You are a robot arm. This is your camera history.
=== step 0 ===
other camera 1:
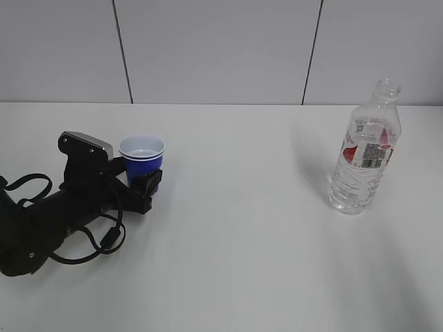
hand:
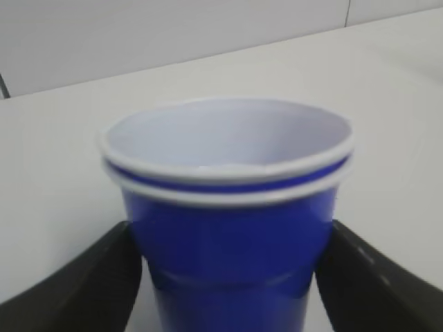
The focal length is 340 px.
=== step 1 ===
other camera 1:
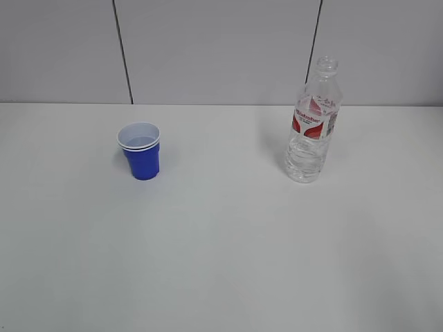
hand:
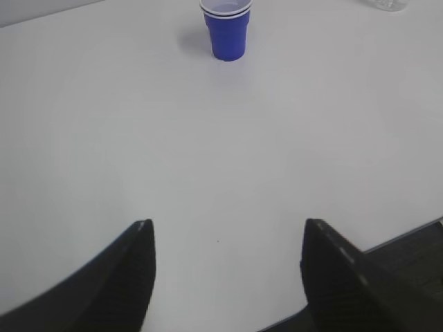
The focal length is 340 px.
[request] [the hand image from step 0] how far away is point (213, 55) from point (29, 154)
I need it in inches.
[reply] 8.6 in
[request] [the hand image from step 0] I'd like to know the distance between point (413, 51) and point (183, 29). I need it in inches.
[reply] 10.1 in
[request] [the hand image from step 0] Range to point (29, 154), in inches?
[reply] 9.5 in
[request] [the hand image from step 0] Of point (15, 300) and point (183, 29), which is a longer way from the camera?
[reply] point (183, 29)
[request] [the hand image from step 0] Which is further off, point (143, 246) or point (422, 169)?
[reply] point (422, 169)
